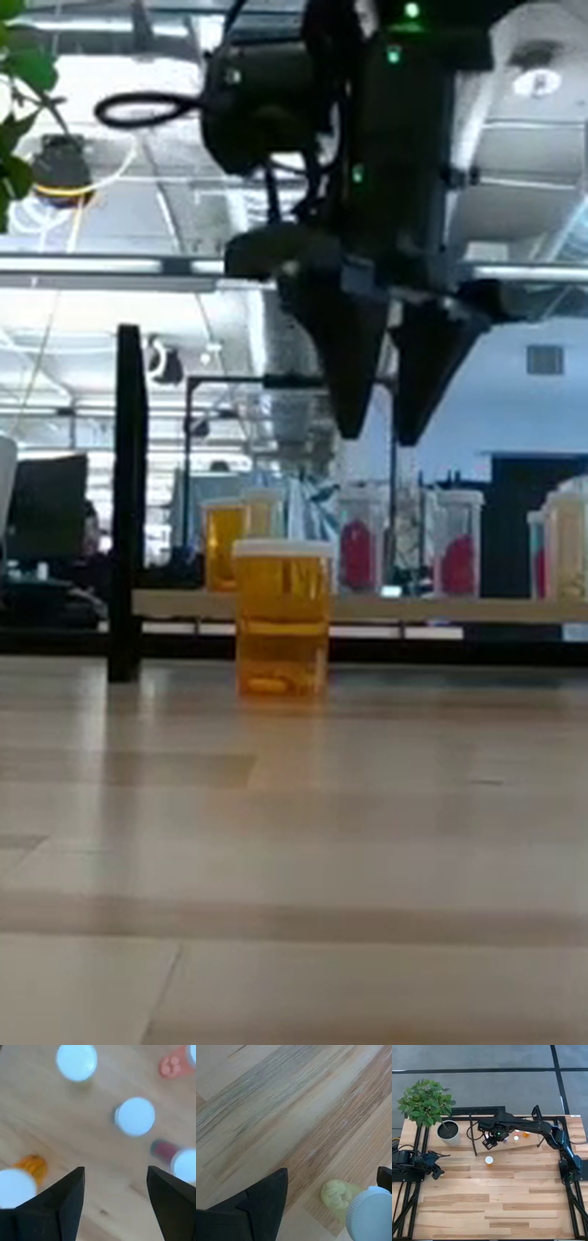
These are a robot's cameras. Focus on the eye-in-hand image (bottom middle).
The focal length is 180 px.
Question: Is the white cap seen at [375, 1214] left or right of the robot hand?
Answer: Right

